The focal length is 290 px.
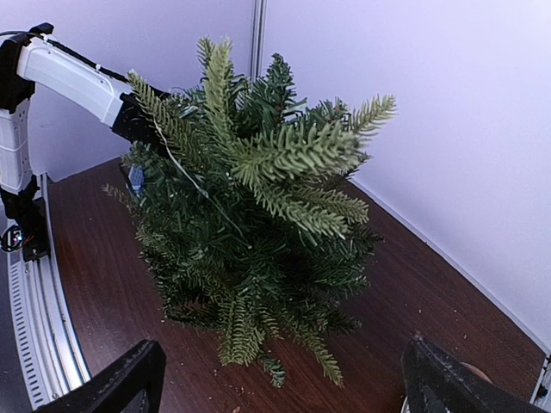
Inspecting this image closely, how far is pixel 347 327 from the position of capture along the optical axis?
0.854 feet

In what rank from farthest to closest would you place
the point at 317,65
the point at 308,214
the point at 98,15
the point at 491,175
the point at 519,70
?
1. the point at 317,65
2. the point at 98,15
3. the point at 491,175
4. the point at 519,70
5. the point at 308,214

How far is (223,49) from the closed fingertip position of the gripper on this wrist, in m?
0.124

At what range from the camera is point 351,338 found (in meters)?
0.443

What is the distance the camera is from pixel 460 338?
44.3cm

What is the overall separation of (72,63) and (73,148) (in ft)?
1.655

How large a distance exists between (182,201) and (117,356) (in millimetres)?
359

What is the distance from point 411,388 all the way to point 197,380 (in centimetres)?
38.5

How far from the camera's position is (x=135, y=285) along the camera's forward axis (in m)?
0.469

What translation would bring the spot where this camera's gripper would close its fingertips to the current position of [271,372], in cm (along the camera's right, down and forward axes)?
(-0.9, 9.9, 14.6)

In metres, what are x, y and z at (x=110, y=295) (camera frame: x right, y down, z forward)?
(-0.302, 0.162, 0.445)

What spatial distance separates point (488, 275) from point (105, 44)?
1083 millimetres

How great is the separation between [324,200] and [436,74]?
19.01 inches

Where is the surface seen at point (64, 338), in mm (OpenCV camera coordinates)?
(-364, 226, 364)

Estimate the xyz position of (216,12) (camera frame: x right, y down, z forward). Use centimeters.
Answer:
(-18.3, -55.5, 70.6)

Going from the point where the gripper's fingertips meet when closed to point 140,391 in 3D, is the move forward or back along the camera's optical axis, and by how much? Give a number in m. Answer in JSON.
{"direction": "back", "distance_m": 0.017}

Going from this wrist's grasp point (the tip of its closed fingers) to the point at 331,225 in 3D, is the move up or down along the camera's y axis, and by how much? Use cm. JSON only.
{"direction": "up", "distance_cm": 4.6}

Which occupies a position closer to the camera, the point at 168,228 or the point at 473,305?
the point at 168,228

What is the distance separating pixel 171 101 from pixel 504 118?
0.541 m

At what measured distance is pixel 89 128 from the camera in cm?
68.0

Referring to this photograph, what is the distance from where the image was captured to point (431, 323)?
0.467m

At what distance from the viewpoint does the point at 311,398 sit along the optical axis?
0.366 m

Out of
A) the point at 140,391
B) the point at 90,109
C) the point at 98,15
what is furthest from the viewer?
the point at 98,15

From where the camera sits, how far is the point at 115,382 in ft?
0.202

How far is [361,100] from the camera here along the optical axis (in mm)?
662

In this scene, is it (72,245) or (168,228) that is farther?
(72,245)
